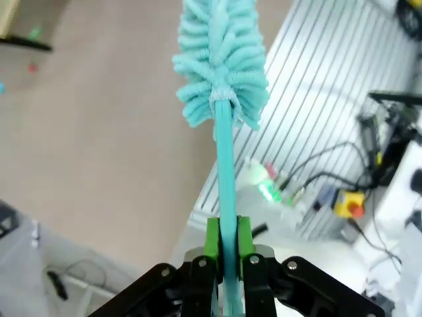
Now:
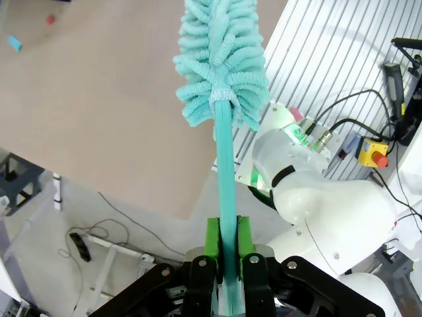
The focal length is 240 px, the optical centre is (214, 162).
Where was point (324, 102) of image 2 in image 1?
[299, 157]
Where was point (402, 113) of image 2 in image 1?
[378, 162]
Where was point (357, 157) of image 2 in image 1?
[332, 208]
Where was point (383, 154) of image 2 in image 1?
[359, 203]
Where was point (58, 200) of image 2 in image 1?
[36, 237]
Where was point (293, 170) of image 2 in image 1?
[266, 228]
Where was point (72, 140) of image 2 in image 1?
[50, 190]
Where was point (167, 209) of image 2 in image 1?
[142, 262]
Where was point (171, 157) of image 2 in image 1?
[146, 214]
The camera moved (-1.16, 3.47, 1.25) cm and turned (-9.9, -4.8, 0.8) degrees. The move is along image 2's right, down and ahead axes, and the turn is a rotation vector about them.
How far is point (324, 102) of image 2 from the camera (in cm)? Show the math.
Match in image 1: (299, 157)
Lens distortion: too large to triangulate
Depth by eye ≈ 56.9 cm
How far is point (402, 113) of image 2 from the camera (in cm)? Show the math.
Match in image 1: (378, 162)
Lens distortion: too large to triangulate
Depth by eye ≈ 54.0 cm
